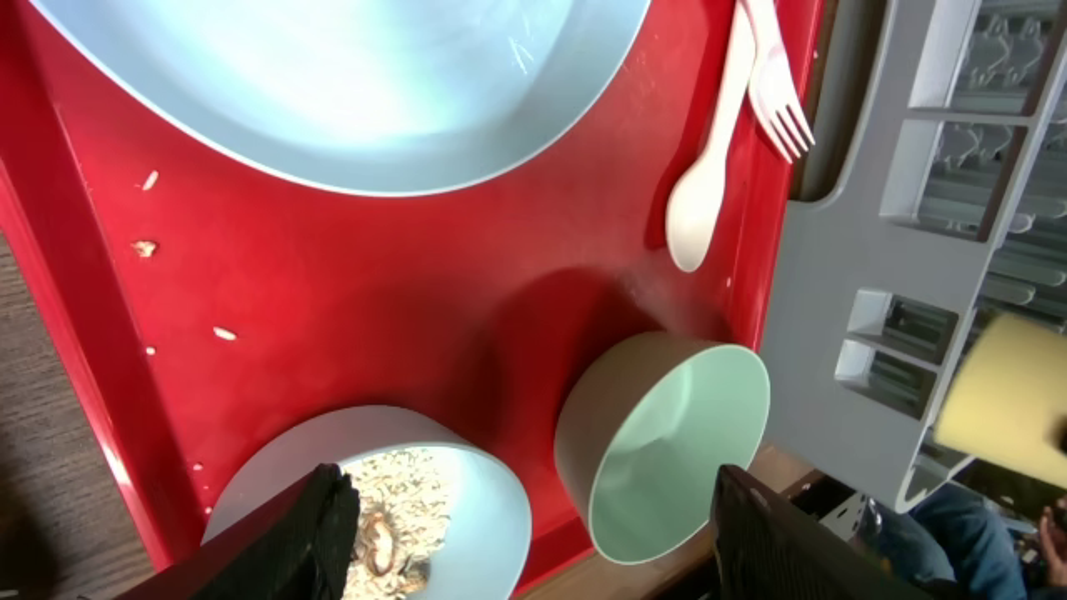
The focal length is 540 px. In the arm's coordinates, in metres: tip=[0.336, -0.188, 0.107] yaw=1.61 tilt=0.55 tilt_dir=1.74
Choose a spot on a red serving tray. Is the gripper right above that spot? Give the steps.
Red serving tray: pixel (435, 305)
Where the gripper would land: (357, 290)
Offset right in the picture ~ 0.028 m
Offset up in the picture ~ -0.012 m
Picture right, in the arm's axes = (cos(yaw), sin(yaw)) = (cos(1.61), sin(1.61)) = (-0.039, 0.999)
Picture up, in the arm's axes = (-sin(yaw), cos(yaw)) = (-0.999, -0.039)
Move = offset right * picture right + offset up * picture up = 0.028 * (-0.039, 0.999) + (-0.012) * (-0.999, -0.039) = (0.011, 0.028) m
Target = tip + move = (0.336, -0.188) + (0.011, 0.028) = (0.347, -0.160) m
Length of the move = sqrt(0.011**2 + 0.028**2) = 0.030 m
Lined up (within 0.02 m)? 0.030 >= 0.02, so no
